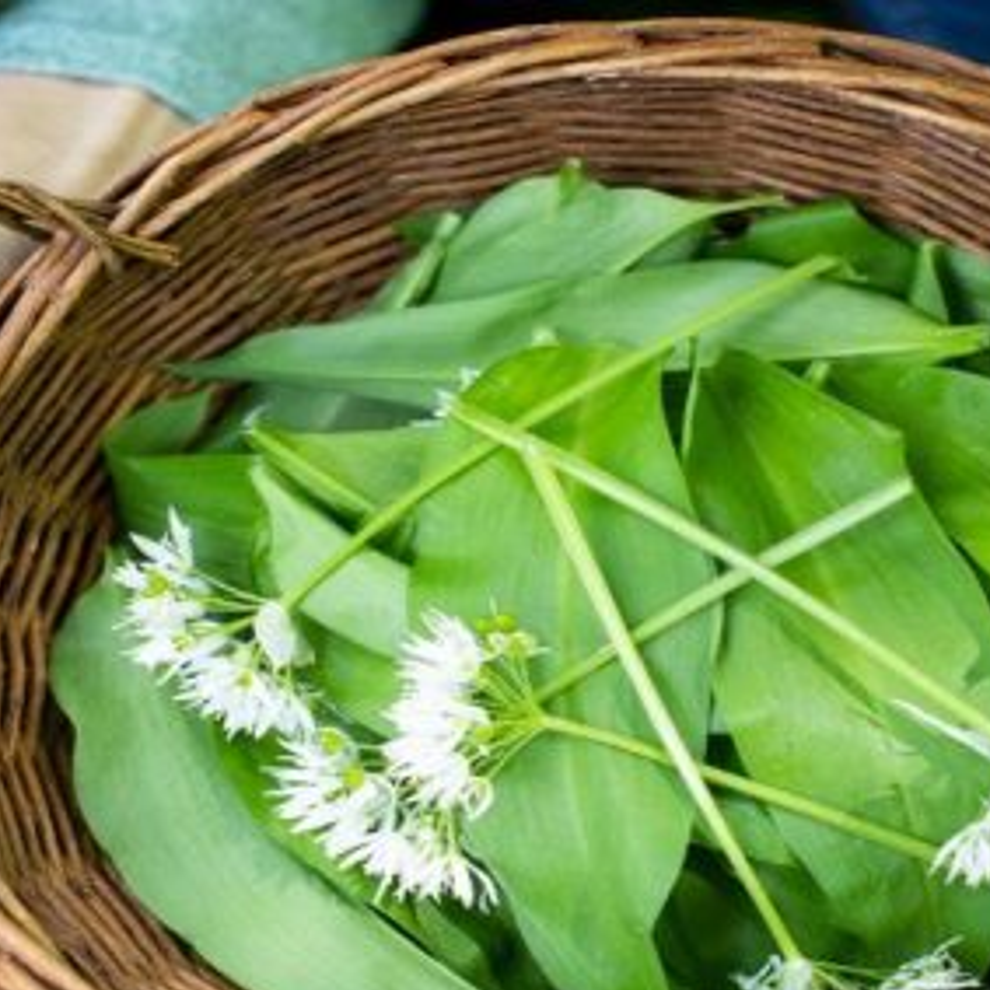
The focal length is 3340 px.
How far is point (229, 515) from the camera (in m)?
0.733
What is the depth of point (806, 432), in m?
0.701
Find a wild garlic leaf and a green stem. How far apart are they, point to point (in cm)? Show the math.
Wild garlic leaf: at (589, 323), depth ≈ 73.1 cm
Green stem: at (816, 813), depth ≈ 67.7 cm
Offset in the image plane ≈ 11.4 cm
Depth offset = 73.1 − 67.7 = 5.4 cm
Total distance = √(offset in the image plane² + depth offset²) = √(11.4² + 5.4²) = 12.6 cm
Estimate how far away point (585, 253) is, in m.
0.743
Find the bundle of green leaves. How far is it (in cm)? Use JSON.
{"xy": [662, 652], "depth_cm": 68.8}
